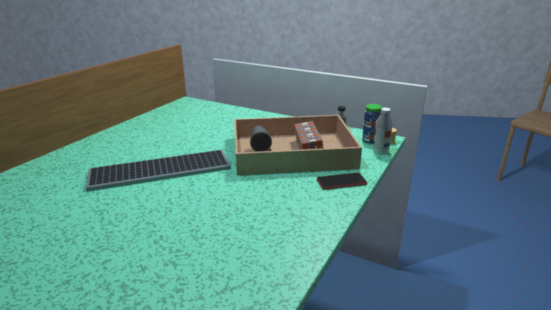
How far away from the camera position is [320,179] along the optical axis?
4.039 feet

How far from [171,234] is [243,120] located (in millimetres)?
619

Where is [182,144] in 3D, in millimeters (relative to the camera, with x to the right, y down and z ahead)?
(-344, -40, 1490)

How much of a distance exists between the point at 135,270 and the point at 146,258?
4.2 centimetres

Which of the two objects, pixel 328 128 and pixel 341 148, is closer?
pixel 341 148

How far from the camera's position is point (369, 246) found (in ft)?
7.063

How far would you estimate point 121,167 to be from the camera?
128.8 centimetres

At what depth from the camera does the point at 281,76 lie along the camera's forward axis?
6.579 ft

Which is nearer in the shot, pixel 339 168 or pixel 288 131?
pixel 339 168

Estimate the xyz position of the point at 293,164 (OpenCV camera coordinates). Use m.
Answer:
(0.056, 0.030, 1.281)

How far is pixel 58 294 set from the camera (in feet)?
2.708

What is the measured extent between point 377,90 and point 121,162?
3.654ft

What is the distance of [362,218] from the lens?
210.3 centimetres

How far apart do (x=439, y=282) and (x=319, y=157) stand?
1.209 m

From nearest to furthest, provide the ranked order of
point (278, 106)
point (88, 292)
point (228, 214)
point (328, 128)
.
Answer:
point (88, 292) → point (228, 214) → point (328, 128) → point (278, 106)

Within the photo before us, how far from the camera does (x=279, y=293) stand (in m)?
0.827

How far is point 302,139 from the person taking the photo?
1358 mm
